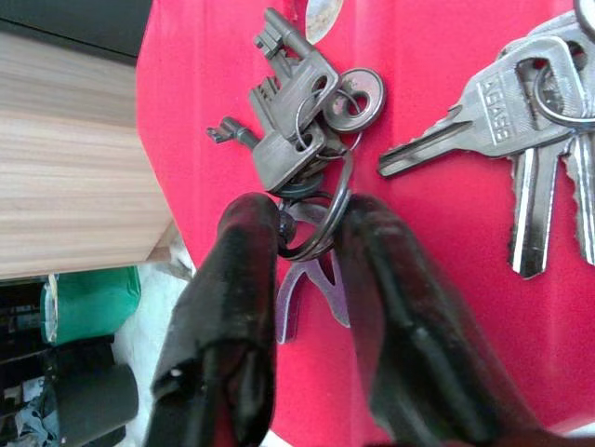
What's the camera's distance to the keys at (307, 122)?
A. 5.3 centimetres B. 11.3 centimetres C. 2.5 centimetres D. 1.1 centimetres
B. 11.3 centimetres
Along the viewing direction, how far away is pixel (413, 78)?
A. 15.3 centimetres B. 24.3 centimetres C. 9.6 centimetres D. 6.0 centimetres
C. 9.6 centimetres
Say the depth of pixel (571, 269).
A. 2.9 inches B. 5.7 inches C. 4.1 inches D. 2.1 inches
A. 2.9 inches
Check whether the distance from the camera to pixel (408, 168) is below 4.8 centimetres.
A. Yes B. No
B. No
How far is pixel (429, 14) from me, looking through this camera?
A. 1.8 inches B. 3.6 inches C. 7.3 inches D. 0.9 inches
B. 3.6 inches
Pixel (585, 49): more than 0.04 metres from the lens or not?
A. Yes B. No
A. Yes
